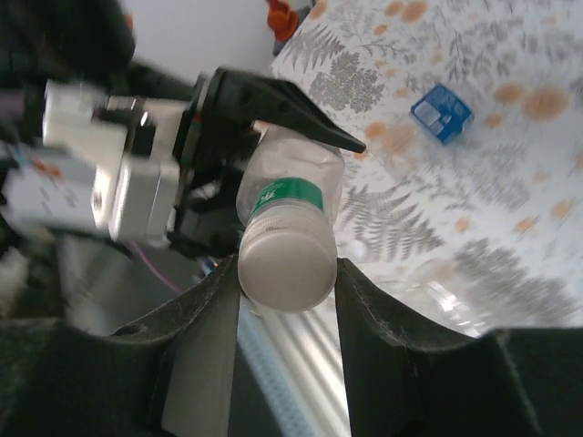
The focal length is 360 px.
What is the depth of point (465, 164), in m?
0.436
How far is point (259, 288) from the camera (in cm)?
13.9
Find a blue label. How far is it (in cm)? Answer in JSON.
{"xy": [442, 113], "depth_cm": 41.1}
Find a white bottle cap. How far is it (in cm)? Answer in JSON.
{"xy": [288, 254], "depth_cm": 13.4}
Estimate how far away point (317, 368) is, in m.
0.479
